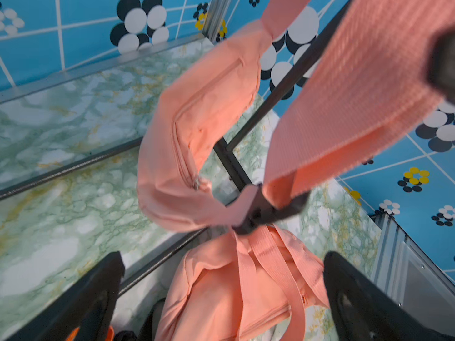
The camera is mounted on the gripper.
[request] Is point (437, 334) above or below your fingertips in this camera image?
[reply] Below
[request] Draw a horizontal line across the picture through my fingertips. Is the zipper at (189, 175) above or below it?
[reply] Above
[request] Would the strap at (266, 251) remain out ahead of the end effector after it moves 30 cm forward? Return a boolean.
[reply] False
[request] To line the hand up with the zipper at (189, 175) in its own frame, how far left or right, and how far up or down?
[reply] Left: 3.6 cm / down: 5.8 cm
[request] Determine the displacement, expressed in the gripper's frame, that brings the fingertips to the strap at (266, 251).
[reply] Right: 7.8 cm / down: 21.5 cm / forward: 17.2 cm
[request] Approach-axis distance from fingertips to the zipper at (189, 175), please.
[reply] Approximately 14.8 cm
